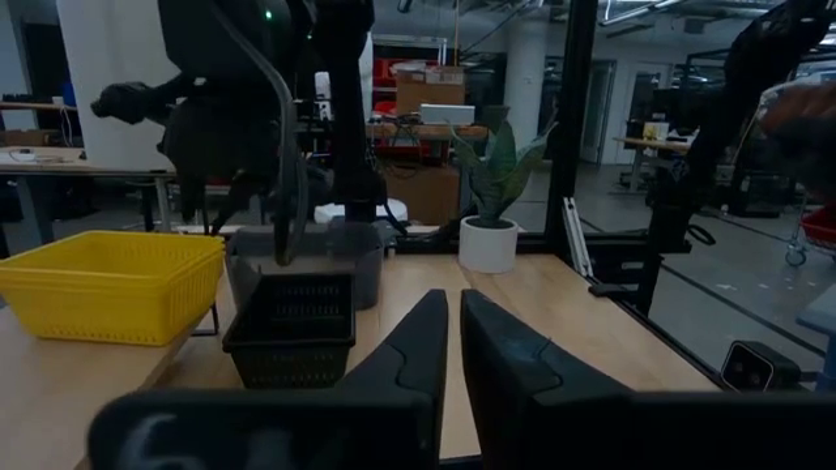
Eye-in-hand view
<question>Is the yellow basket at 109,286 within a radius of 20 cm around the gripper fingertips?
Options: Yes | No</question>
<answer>No</answer>
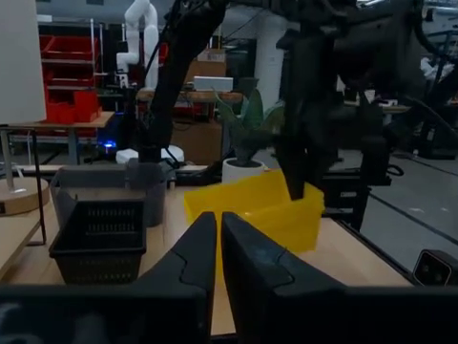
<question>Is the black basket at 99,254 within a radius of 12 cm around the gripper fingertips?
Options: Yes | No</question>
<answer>No</answer>
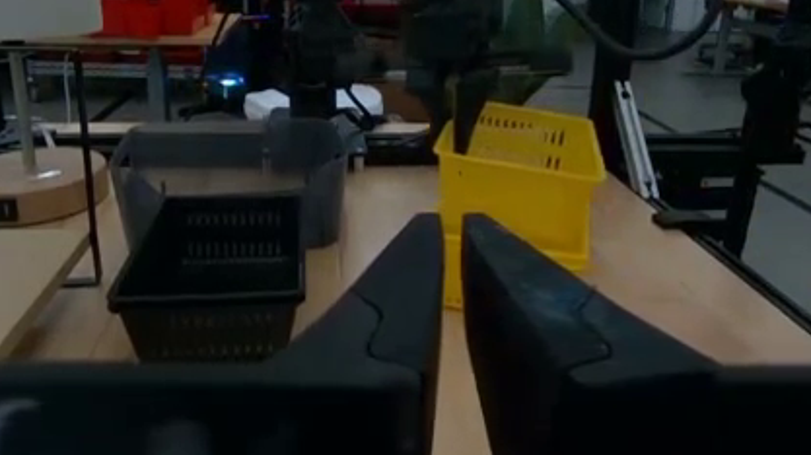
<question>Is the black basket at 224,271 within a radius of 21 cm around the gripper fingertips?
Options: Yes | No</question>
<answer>No</answer>
